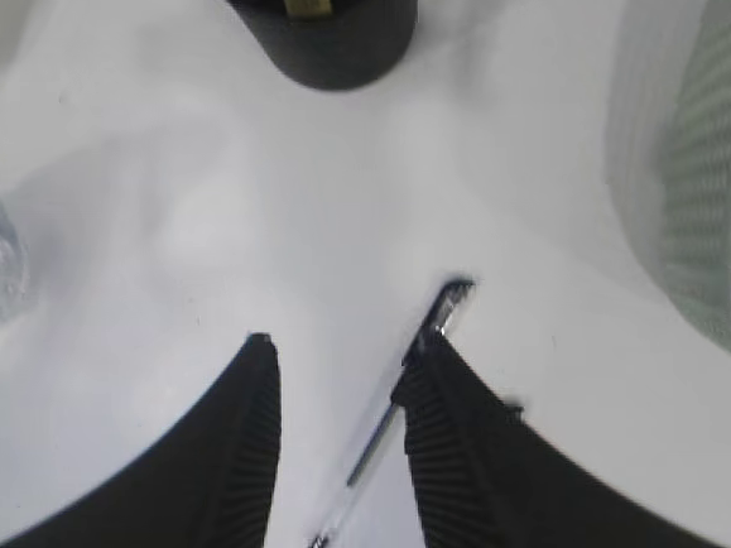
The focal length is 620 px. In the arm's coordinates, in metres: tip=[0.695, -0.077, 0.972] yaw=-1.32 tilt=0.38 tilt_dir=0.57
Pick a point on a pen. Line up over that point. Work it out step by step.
Pen: at (375, 440)
Spot straight below the gripper: (378, 247)
Gap right in the picture ≈ -0.001 m
Gap up in the picture ≈ -0.091 m
Picture right, in the arm's axes = (cos(yaw), sin(yaw)) = (cos(-1.32), sin(-1.32)) = (0.248, -0.969)
Picture up, in the arm's axes = (-sin(yaw), cos(yaw)) = (0.969, 0.248)
Move = gap right · picture right + gap up · picture up = -0.001 · (0.248, -0.969) + (-0.091) · (0.969, 0.248) = (-0.088, -0.022) m
Goal = tip + move = (0.695, -0.077) + (-0.088, -0.022) = (0.607, -0.099) m
Length of the move = √((-0.088)² + (-0.022)²) = 0.091 m
Lined up to begin with (within 0.02 m)? 0.091 ≥ 0.02, so no
